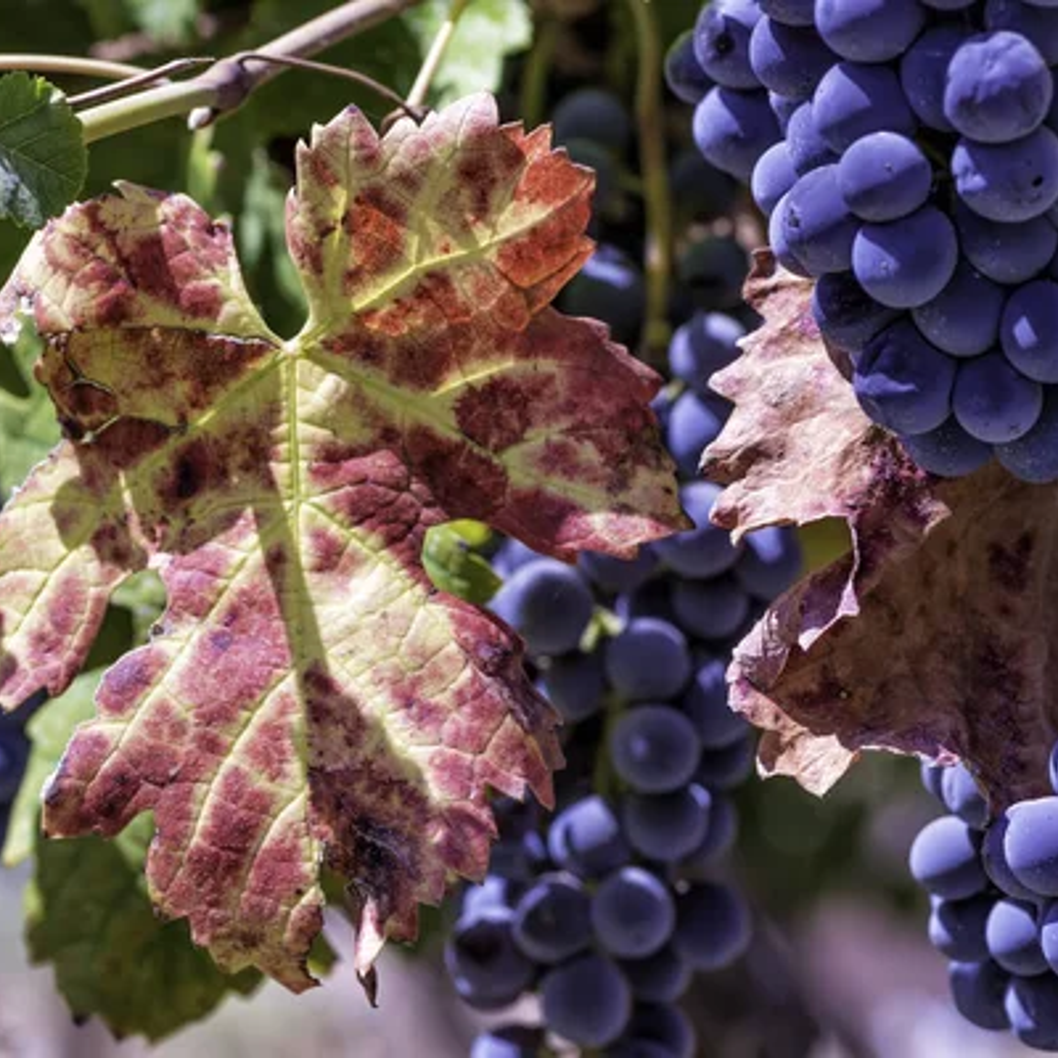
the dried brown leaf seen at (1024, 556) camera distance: 40 centimeters
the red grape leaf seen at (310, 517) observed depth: 40 centimeters
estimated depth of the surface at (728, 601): 48 centimeters
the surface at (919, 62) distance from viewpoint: 35 centimeters
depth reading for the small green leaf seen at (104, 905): 50 centimeters
